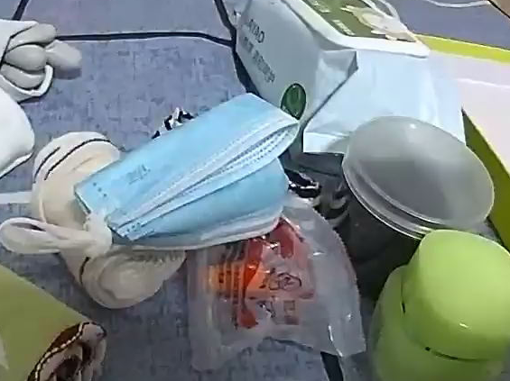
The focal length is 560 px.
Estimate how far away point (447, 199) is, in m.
0.212
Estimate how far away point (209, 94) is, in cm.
33.6
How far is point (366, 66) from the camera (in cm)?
25.6
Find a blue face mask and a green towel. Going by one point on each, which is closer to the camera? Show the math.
Blue face mask: at (210, 181), depth ≈ 19.6 cm
Green towel: at (0, 344), depth ≈ 16.7 cm
Compare the depths: 16.7 < 19.6
Answer: green towel
